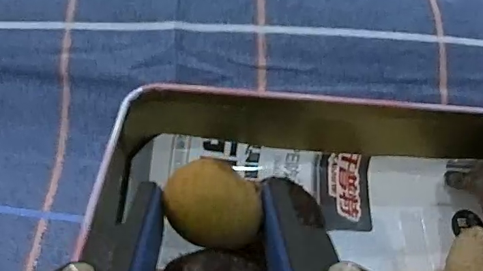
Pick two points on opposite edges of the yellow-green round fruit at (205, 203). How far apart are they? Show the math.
Real span ≈ 2.7 cm
Edges: (164, 203), (260, 203)
Span in pixels = 260 - 164 = 96 px
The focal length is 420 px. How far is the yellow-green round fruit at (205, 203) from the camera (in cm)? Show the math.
Depth = focal length × real span / span in pixels = 420 × 2.7 / 96 = 11.8 cm
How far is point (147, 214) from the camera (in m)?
0.102
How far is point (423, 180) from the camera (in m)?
0.170
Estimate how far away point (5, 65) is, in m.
0.186
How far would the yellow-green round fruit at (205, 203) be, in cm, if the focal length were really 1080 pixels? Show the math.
Depth = focal length × real span / span in pixels = 1080 × 2.7 / 96 = 30.4 cm
